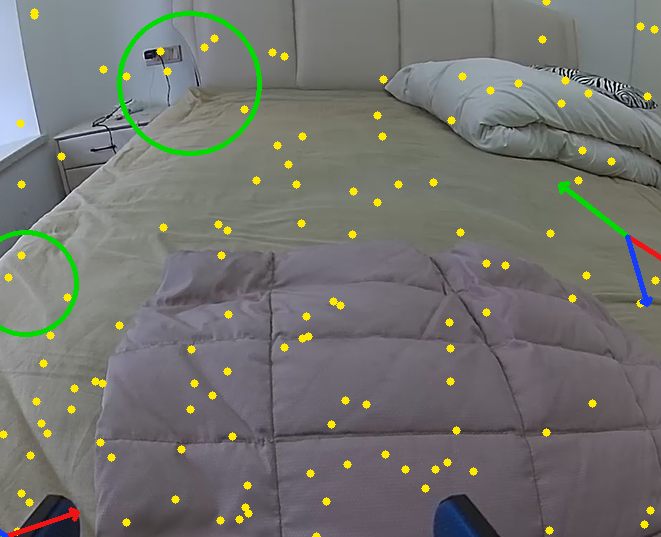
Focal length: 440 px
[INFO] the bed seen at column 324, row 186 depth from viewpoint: 0.778 metres
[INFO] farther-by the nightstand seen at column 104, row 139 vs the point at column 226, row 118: 0.342 metres
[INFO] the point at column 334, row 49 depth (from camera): 1.733 metres
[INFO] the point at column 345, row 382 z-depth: 0.246 metres
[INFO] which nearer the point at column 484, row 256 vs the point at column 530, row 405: the point at column 530, row 405
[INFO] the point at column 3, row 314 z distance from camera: 0.409 metres
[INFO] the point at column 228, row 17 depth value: 1.643 metres
